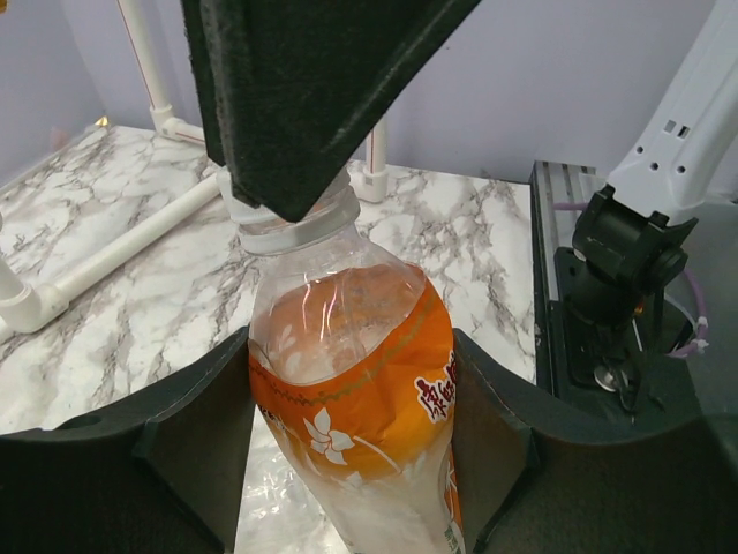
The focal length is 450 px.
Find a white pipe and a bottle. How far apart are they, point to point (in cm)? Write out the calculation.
White pipe: pixel (27, 312), depth ~ 42.3 cm
Bottle: pixel (352, 368), depth ~ 10.5 cm
Gap across the image ~ 32.2 cm
Depth gap = 42.3 - 10.5 = 31.8 cm
Total distance = sqrt(gap across the image**2 + depth gap**2) = sqrt(32.2**2 + 31.8**2) = 45.3 cm
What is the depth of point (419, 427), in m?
0.108
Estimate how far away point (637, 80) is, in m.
0.596
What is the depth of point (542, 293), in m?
0.509
